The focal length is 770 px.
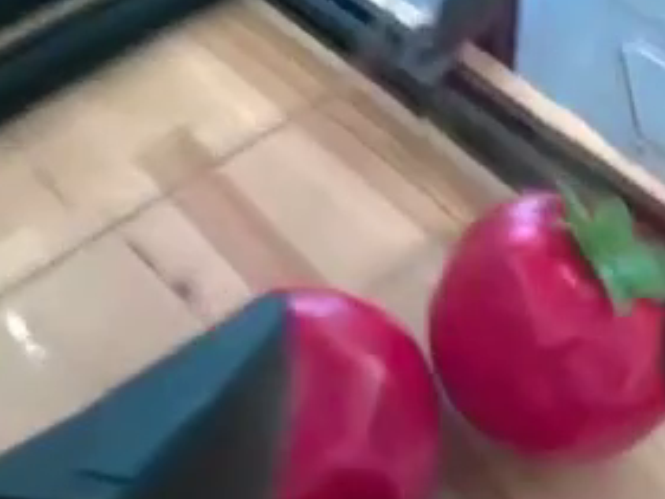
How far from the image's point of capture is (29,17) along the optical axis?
34.9 cm

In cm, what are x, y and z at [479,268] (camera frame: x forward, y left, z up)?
(19.4, -3.8, -0.5)

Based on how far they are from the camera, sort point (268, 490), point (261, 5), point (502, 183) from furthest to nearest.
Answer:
point (261, 5)
point (502, 183)
point (268, 490)

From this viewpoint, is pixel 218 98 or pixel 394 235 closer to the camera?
pixel 394 235

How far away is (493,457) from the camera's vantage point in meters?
0.225

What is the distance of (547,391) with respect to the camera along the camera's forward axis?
0.181 metres

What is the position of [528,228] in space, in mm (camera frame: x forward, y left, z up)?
(192, -50, 6)

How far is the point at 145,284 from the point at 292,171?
0.222ft

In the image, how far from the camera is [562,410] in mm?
181

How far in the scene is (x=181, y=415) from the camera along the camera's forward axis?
0.235 feet

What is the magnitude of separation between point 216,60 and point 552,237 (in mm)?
197

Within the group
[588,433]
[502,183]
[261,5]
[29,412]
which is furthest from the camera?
[261,5]

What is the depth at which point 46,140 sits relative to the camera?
31.9cm

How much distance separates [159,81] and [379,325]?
18.6 centimetres

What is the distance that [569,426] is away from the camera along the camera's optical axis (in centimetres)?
18.3

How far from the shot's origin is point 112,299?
27.4 centimetres

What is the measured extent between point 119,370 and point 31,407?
0.028 m

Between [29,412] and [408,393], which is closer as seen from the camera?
[408,393]

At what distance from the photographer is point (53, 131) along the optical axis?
32.2 centimetres

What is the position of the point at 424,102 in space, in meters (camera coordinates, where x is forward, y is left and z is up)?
(0.297, -0.037, 0.058)

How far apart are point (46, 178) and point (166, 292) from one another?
77 millimetres

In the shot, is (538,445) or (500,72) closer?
(538,445)
